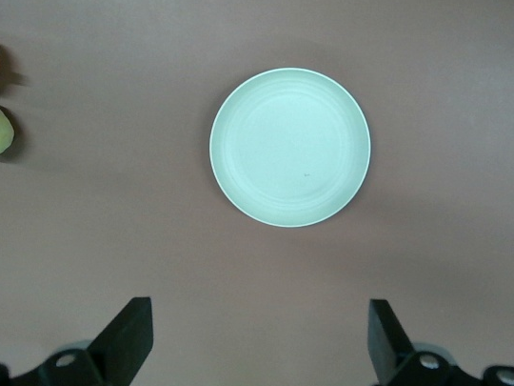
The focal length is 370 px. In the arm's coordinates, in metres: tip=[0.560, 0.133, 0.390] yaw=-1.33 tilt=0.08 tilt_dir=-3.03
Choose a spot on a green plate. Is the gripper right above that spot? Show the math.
Green plate: pixel (289, 148)
Going straight down, the gripper lands at: (280, 164)
Gap right in the picture ≈ 0.014 m
Gap up in the picture ≈ 0.023 m
Picture right, in the arm's axes = (cos(yaw), sin(yaw)) = (cos(-1.33), sin(-1.33)) = (0.238, -0.971)
Picture up, in the arm's axes = (-sin(yaw), cos(yaw)) = (0.971, 0.238)
Move = gap right × picture right + gap up × picture up = 0.014 × (0.238, -0.971) + 0.023 × (0.971, 0.238) = (0.026, -0.008) m
Goal = tip + move = (0.560, 0.133) + (0.026, -0.008) = (0.586, 0.125) m
Distance to move = √(0.026² + (-0.008)²) = 0.027 m
Lined up (within 0.02 m)? 0.027 ≥ 0.02, so no
